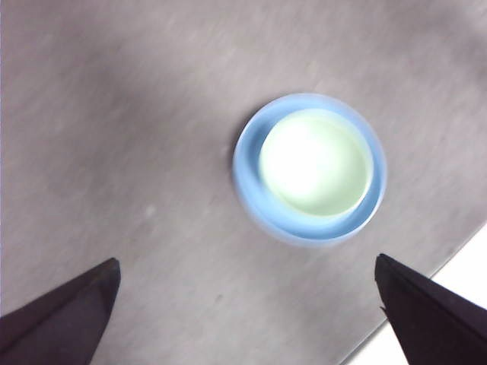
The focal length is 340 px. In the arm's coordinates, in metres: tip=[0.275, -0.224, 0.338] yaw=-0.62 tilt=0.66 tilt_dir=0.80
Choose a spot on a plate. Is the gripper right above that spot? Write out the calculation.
Plate: at (248, 183)
Spot straight below the gripper: (222, 282)
Gap right in the image ≈ 0.031 m
Gap up in the image ≈ 0.123 m
Image right, in the arm's axes = (cos(yaw), sin(yaw)) = (cos(-0.62), sin(-0.62)) = (0.814, -0.581)
Image up, in the arm's axes = (-sin(yaw), cos(yaw)) = (0.581, 0.814)
Move = gap right × image right + gap up × image up = 0.031 × (0.814, -0.581) + 0.123 × (0.581, 0.814) = (0.097, 0.082) m
New position = tip + move = (0.275, -0.224) + (0.097, 0.082) = (0.372, -0.142) m
Distance to move = √(0.097² + 0.082²) = 0.127 m
Lined up (within 0.02 m)? 0.127 ≥ 0.02, so no
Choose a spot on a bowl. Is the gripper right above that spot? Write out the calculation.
Bowl: at (316, 162)
Spot straight below the gripper: (222, 282)
Gap right in the image ≈ 0.125 m
Gap up in the image ≈ 0.156 m
Image right, in the arm's axes = (cos(yaw), sin(yaw)) = (cos(-0.62), sin(-0.62)) = (0.814, -0.581)
Image up, in the arm's axes = (-sin(yaw), cos(yaw)) = (0.581, 0.814)
Move = gap right × image right + gap up × image up = 0.125 × (0.814, -0.581) + 0.156 × (0.581, 0.814) = (0.192, 0.054) m
New position = tip + move = (0.275, -0.224) + (0.192, 0.054) = (0.467, -0.170) m
Distance to move = √(0.192² + 0.054²) = 0.199 m
Lined up (within 0.02 m)? 0.199 ≥ 0.02, so no
